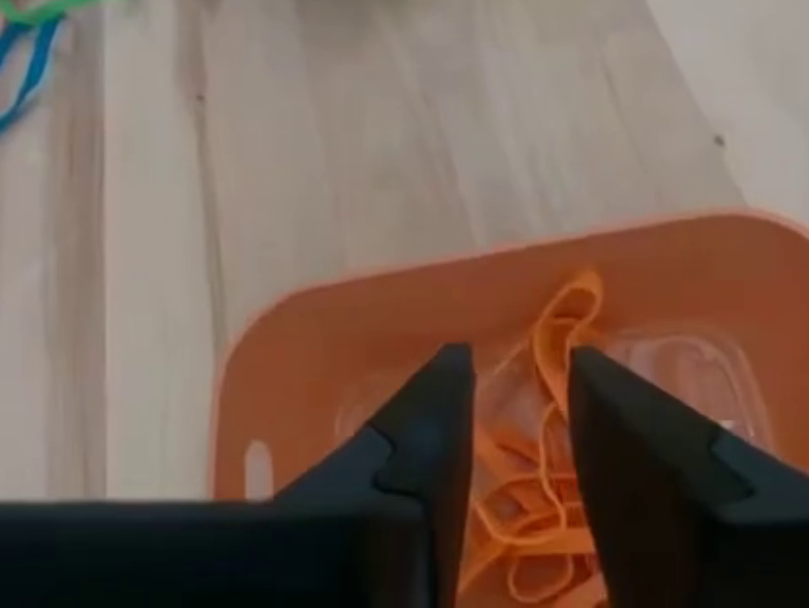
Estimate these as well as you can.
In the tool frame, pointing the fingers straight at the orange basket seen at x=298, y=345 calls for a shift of 0.056 metres left and 0.027 metres down.
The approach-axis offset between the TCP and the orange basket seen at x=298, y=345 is 0.058 metres.
